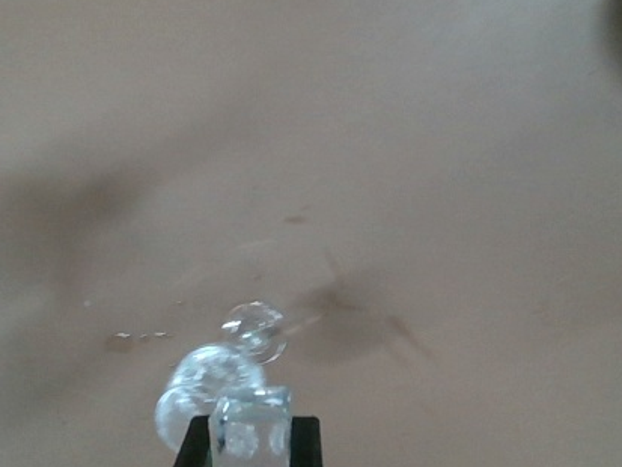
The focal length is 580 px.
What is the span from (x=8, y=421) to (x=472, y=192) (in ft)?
1.934

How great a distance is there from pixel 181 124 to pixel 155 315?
0.683 ft

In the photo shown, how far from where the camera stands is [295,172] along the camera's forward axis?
58.5cm

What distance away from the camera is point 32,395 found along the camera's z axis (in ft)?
2.188

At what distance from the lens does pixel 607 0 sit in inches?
20.62

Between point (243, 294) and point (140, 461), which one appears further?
point (140, 461)

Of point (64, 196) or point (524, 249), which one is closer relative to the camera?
point (524, 249)

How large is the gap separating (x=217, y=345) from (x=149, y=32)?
1.088 feet

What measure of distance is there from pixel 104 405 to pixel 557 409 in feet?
1.612

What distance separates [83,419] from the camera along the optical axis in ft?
2.180

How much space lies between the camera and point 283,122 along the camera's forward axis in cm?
57.8

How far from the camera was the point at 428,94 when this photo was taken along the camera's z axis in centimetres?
55.7

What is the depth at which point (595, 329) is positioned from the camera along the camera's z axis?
576 mm

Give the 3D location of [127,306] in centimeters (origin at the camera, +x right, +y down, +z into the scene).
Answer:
(-20.2, 8.0, 63.3)

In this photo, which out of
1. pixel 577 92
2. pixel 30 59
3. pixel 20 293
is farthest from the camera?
pixel 20 293

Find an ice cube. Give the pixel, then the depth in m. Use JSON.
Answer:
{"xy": [250, 452], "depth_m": 0.151}

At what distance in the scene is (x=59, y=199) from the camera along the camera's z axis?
24.43 inches

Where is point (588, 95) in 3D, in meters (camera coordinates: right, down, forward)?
(0.253, -0.126, 0.539)
